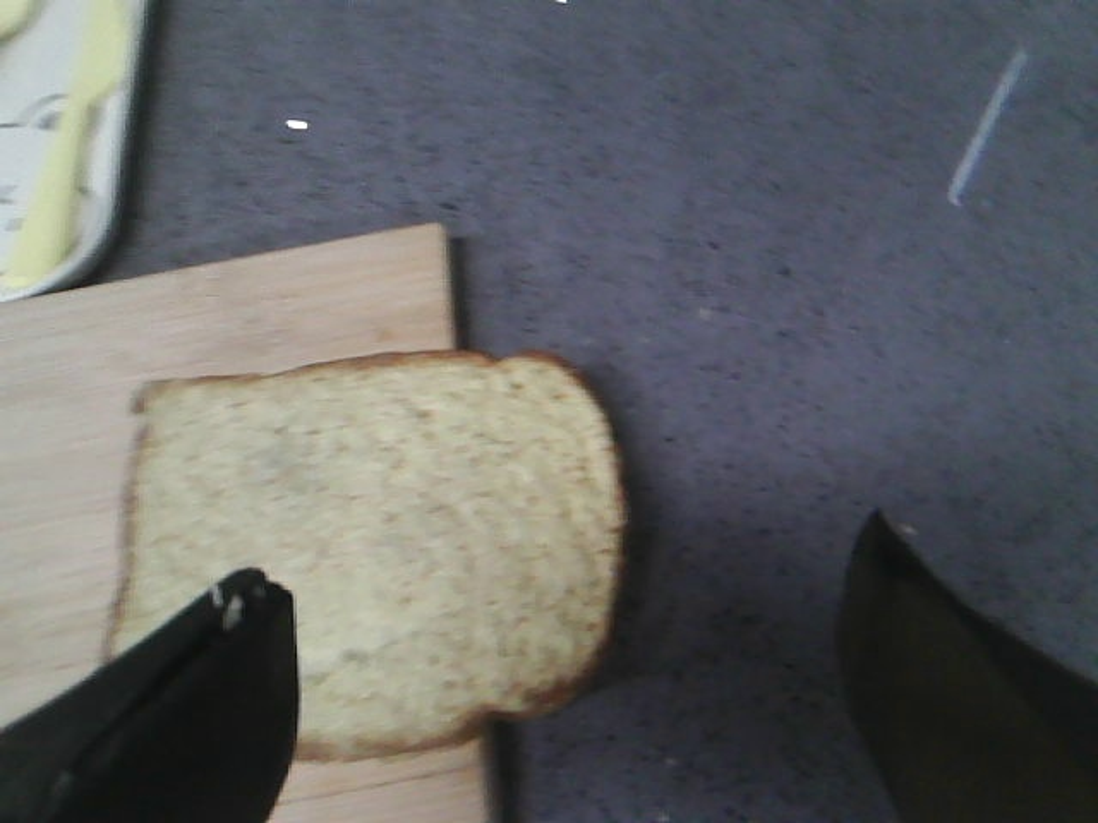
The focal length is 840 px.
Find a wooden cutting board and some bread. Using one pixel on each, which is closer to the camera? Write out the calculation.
Wooden cutting board: at (361, 295), depth: about 28.8 cm
Bread: at (433, 504), depth: about 23.8 cm
Comparison: 23.8 < 28.8
Closer to the camera: bread
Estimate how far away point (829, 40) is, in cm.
33.9
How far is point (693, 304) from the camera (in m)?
0.293
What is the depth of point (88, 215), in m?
0.325
